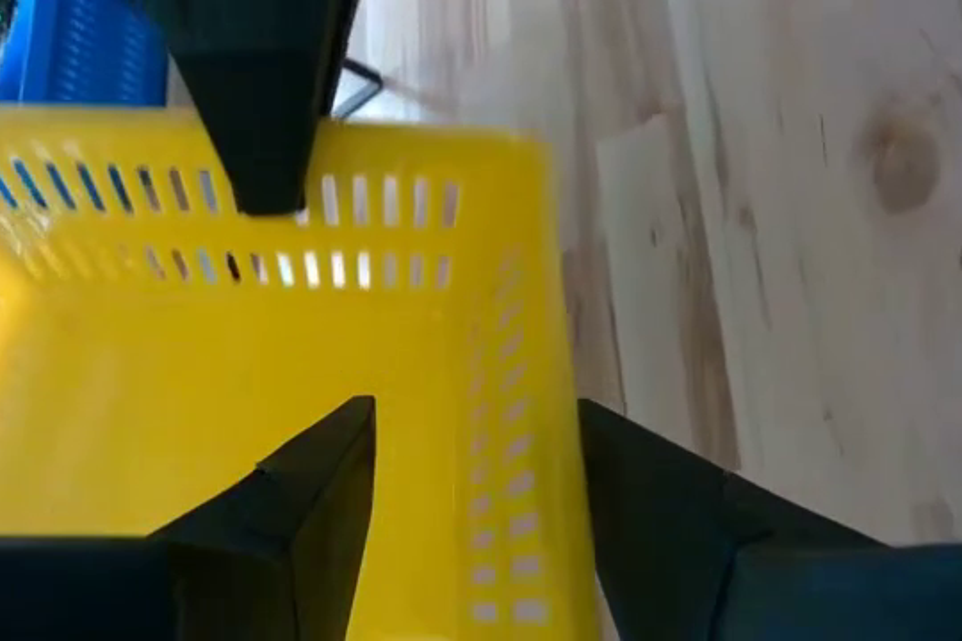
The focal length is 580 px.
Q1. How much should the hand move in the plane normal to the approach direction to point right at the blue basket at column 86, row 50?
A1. 183 mm left, 88 mm up

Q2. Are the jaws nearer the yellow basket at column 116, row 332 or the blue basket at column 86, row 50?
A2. closer: the yellow basket

